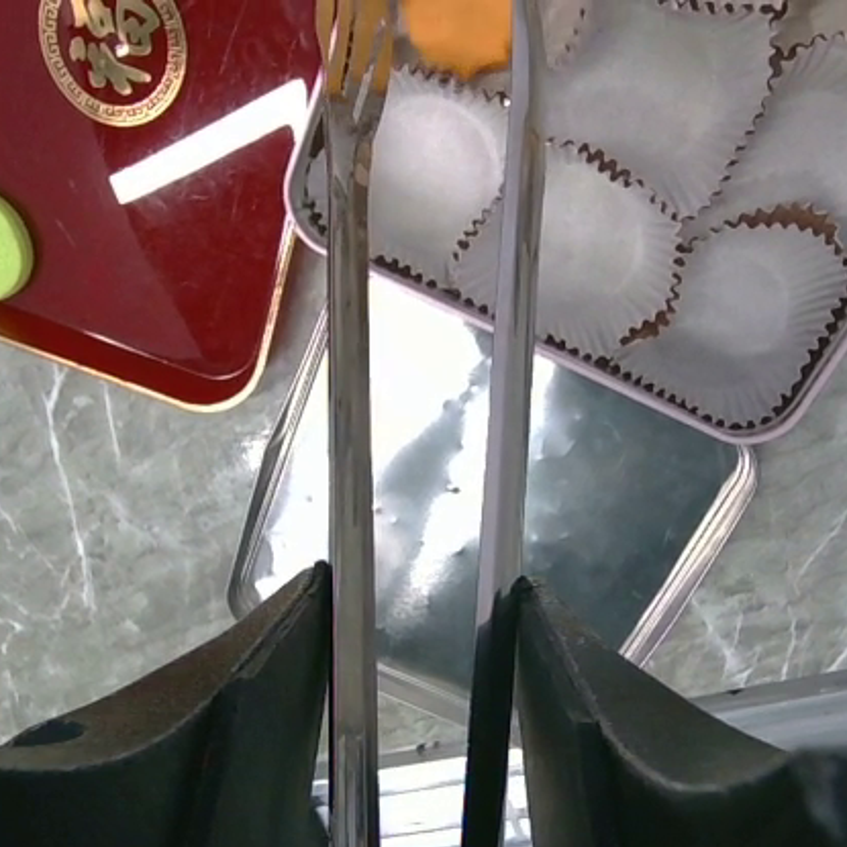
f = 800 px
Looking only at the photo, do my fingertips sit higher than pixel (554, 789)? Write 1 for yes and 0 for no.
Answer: 1.
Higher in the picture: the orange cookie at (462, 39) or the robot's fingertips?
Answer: The orange cookie at (462, 39) is higher in the picture.
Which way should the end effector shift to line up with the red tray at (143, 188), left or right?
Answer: left
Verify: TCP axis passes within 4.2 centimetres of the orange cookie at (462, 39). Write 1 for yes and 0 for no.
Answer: 1
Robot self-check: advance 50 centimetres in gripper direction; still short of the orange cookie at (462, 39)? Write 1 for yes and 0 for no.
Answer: 0
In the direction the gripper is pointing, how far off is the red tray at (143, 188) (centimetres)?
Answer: Estimated 20.3 centimetres.
